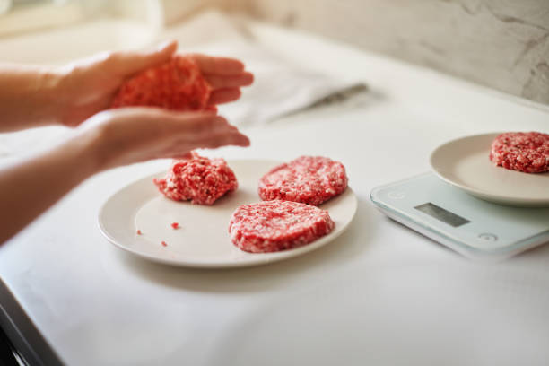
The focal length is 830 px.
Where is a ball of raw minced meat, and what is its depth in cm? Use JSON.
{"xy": [197, 180], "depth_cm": 86.3}
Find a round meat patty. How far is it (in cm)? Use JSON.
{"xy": [277, 225], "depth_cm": 78.0}
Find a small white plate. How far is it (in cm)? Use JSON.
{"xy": [201, 222], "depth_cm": 83.5}
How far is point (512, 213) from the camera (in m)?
0.800
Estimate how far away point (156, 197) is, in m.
0.894
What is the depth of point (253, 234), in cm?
76.1
